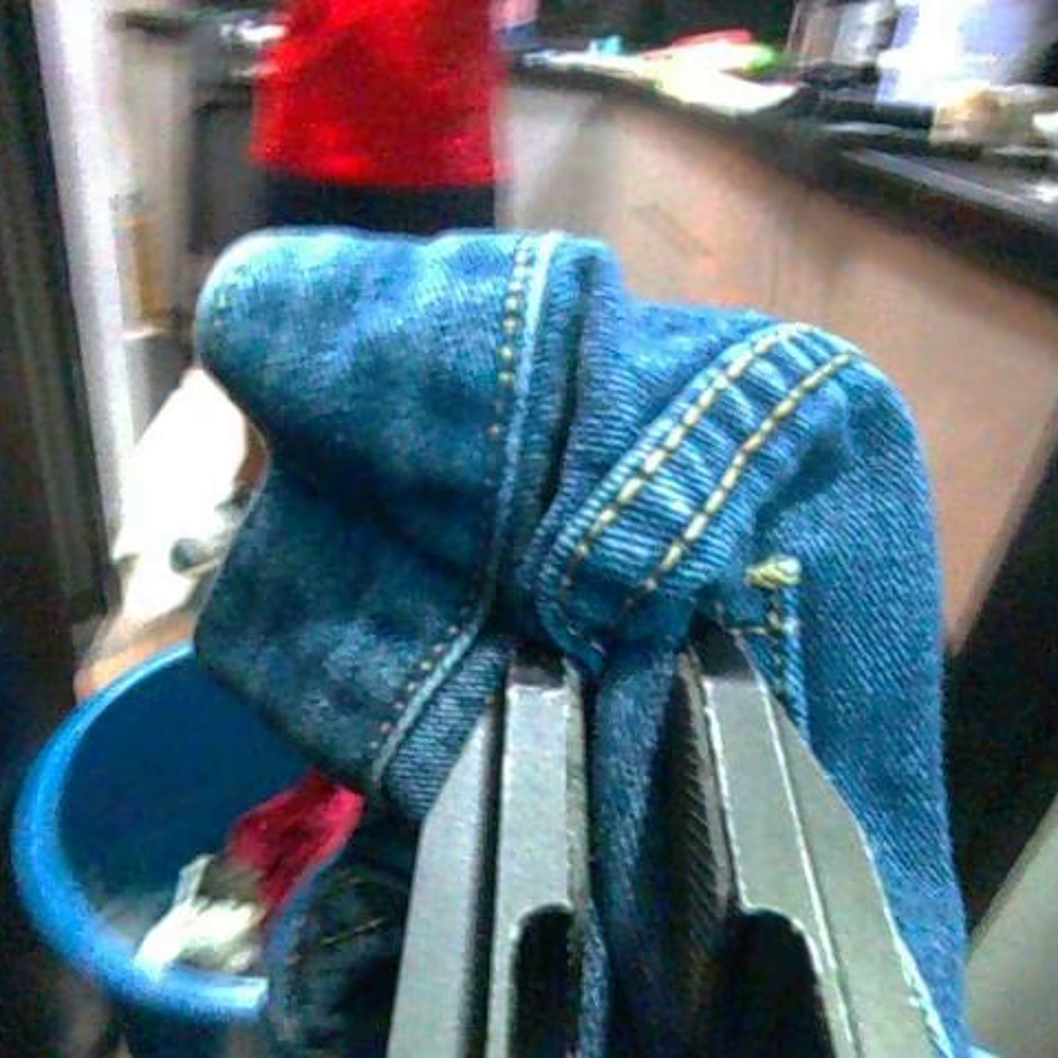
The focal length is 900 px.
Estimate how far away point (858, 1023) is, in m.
0.06
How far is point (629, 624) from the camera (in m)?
0.09
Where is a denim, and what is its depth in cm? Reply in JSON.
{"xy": [523, 450], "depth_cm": 9.8}
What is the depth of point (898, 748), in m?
0.10
